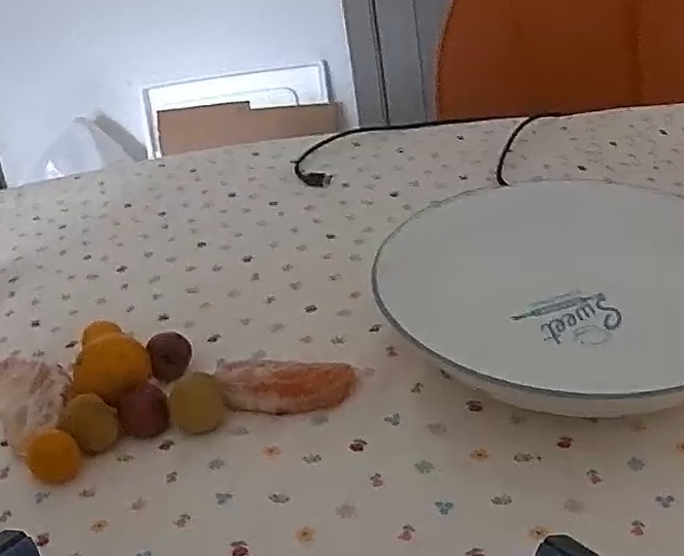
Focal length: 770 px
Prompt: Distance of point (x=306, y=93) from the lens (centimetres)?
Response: 184.7

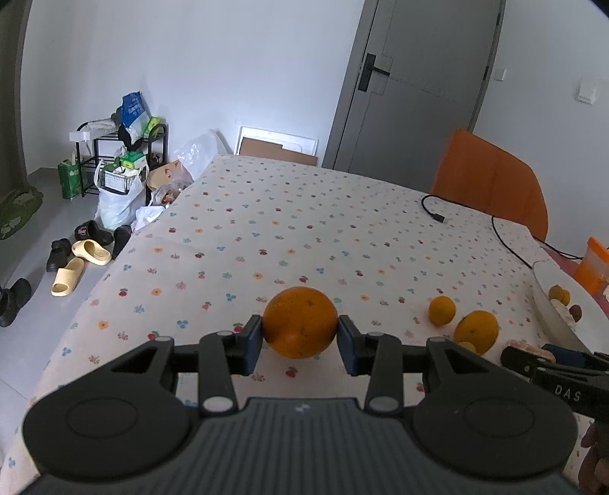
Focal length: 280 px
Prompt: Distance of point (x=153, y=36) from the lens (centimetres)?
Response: 114.0

